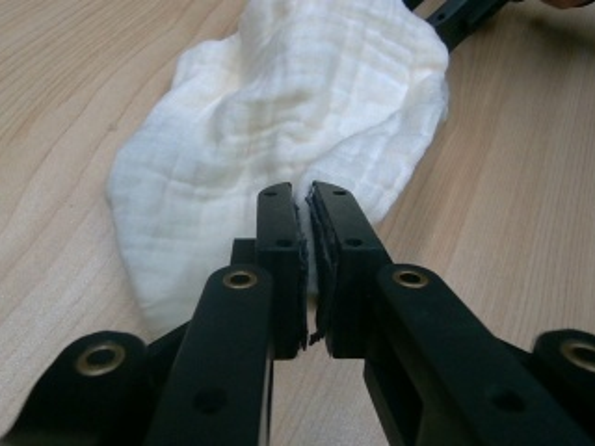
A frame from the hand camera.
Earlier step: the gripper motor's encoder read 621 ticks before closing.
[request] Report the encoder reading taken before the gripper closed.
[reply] 621 ticks
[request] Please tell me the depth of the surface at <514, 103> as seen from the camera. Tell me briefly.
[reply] About 23.5 cm from the camera.
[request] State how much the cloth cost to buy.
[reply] Can't tell from the photo.
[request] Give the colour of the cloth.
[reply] White
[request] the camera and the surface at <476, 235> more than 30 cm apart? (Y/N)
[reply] N.
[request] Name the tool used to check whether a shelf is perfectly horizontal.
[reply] A spirit level
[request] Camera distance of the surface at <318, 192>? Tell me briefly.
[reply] Approximately 11.3 cm.
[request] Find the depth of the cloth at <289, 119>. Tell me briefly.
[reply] Depth: 15.5 cm.
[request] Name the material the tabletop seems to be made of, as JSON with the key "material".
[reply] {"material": "wood"}
